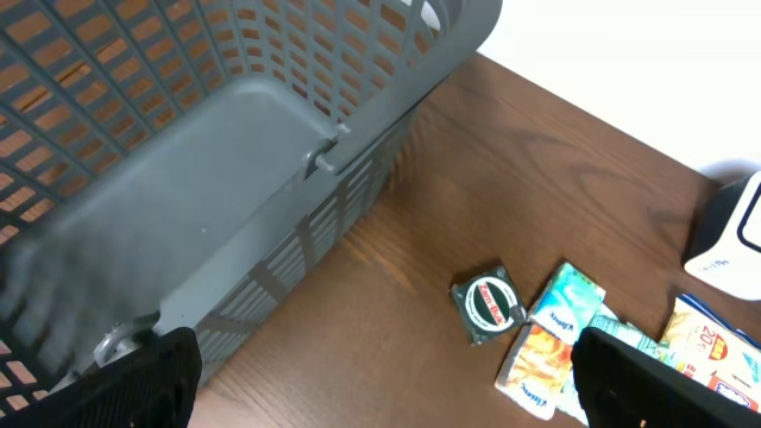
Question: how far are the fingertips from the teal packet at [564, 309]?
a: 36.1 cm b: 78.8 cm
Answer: a

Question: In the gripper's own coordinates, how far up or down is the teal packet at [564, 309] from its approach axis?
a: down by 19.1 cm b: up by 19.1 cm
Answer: a

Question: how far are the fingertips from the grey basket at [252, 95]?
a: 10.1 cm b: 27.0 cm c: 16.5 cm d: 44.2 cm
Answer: d

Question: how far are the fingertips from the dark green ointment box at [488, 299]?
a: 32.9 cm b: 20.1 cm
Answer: a

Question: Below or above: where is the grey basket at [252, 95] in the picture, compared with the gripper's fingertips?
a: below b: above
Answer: b

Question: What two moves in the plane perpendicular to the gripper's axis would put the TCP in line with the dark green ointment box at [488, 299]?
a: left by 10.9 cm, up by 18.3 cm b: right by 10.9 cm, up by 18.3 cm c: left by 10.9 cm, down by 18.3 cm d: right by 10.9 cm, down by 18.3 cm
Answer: d

